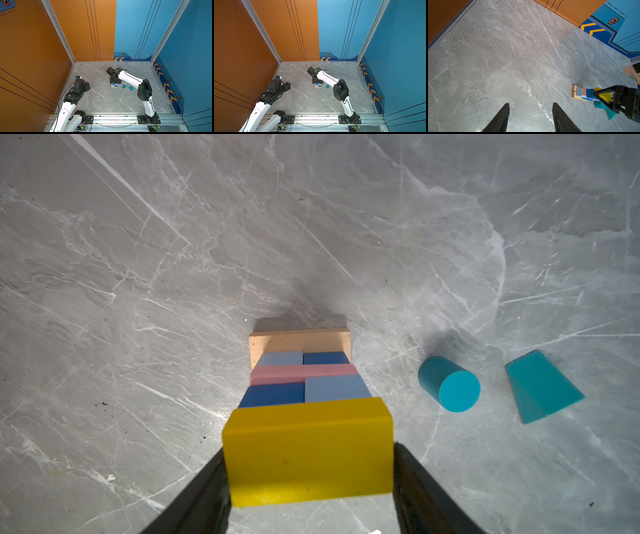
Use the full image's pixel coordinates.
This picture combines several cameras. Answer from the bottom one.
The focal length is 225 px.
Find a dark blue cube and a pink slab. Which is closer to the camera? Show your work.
Dark blue cube: at (325, 359), depth ≈ 15.0 cm
Pink slab: at (300, 372), depth ≈ 12.6 cm
Compare the depths: 12.6 < 15.0
Closer: pink slab
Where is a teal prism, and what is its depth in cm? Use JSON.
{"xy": [542, 385], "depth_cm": 17.4}
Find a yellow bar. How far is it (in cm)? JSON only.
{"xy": [304, 428], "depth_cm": 7.8}
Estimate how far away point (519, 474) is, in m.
0.21
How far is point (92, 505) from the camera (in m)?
0.20
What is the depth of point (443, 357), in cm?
18.4
